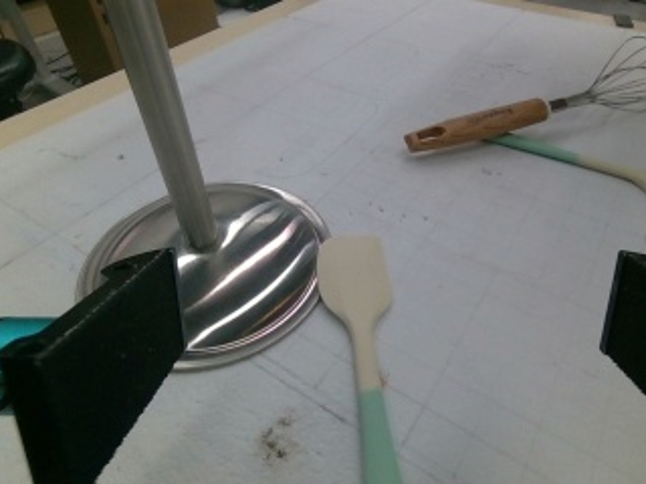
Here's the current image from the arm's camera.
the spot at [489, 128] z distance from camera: 33.1 centimetres
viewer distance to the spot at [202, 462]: 18.8 centimetres
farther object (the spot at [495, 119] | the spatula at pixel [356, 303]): the spot at [495, 119]
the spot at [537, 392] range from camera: 20.1 centimetres
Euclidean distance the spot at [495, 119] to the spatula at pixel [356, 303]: 19.3 centimetres
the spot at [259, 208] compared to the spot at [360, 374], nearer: the spot at [360, 374]
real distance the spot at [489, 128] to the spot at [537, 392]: 20.7 centimetres
